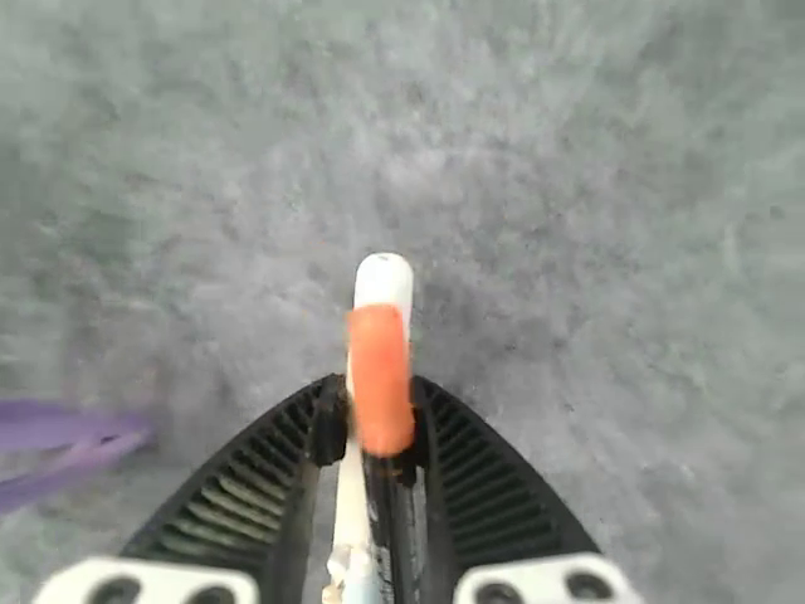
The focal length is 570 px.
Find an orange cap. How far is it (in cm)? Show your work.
Location: (379, 345)
Edge pixels: (375, 305), (386, 456)
Apparent size = √((386 − 375)² + (456 − 305)²) = 151 px
Physical size ≈ 3.0 cm
Depth = focal length × physical size ÷ apparent size = 570 × 3.0 ÷ 151 = 11.3 cm
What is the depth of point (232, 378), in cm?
13.8
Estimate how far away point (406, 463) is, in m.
0.116
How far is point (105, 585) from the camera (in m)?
0.071
